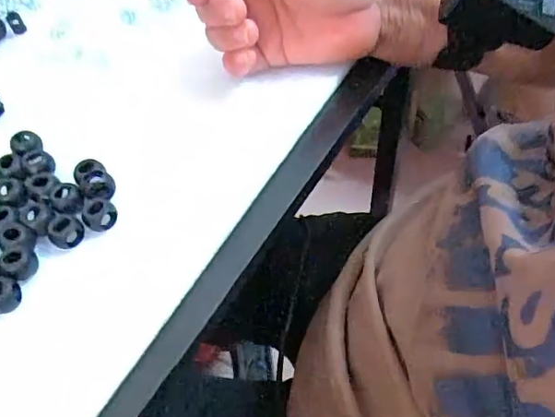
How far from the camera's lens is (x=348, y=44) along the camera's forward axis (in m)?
0.339

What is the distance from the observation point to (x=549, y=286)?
158mm

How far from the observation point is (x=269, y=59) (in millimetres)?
350

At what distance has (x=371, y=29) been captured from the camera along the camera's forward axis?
0.336 m

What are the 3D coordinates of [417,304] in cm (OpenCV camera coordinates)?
(6.3, 4.4, 22.7)

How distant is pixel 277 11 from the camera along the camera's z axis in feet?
1.100

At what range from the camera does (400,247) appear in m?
0.273

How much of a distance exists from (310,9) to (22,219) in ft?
0.669

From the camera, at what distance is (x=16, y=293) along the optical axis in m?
0.260

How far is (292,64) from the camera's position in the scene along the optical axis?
352 mm

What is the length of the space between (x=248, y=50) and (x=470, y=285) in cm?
18.7

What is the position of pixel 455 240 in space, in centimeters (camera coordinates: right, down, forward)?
(8.2, 1.5, 23.5)

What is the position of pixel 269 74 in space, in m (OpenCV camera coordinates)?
(-0.004, -0.086, 0.356)

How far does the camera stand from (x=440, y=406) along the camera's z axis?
0.198m
